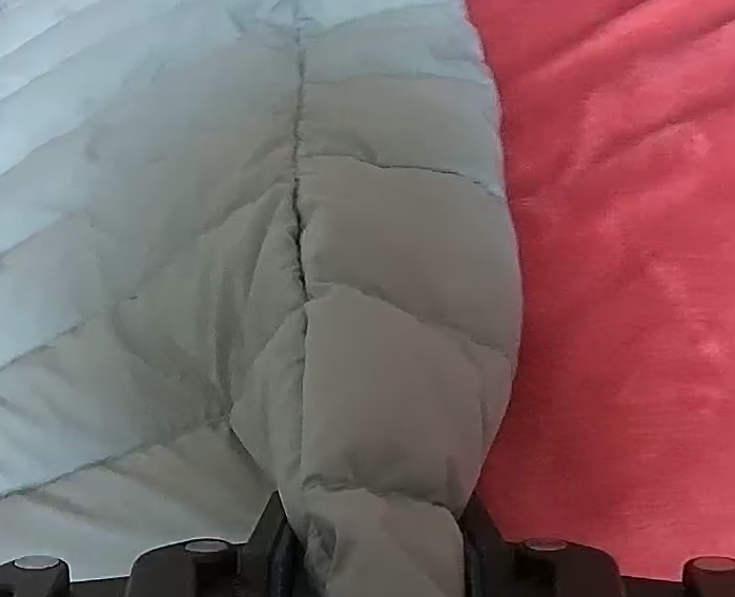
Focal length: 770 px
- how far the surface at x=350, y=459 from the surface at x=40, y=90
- Roughly 8.4 inches.
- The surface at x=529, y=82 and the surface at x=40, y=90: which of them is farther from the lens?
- It's the surface at x=40, y=90.
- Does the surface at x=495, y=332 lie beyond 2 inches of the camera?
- Yep.
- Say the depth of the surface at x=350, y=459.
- The camera is 4.8 inches from the surface at x=350, y=459.
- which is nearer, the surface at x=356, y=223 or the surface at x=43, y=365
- The surface at x=356, y=223 is closer.
